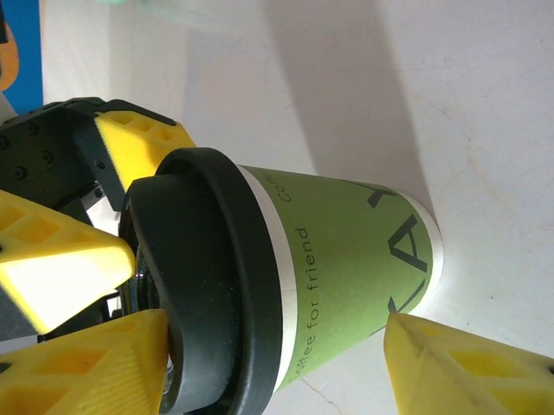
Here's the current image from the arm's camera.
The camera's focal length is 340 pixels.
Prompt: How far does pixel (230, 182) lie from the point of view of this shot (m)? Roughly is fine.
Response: Approximately 0.09 meters

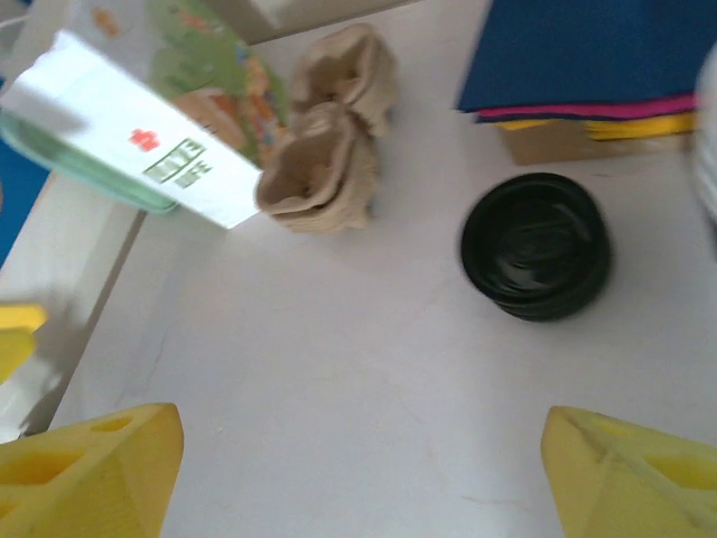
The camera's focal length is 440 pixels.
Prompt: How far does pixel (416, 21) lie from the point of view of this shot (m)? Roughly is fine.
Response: Approximately 0.52 meters

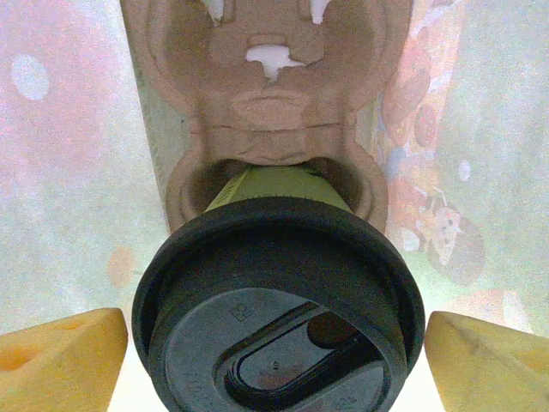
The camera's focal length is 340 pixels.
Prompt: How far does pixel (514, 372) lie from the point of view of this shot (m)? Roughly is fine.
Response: Approximately 0.06 meters

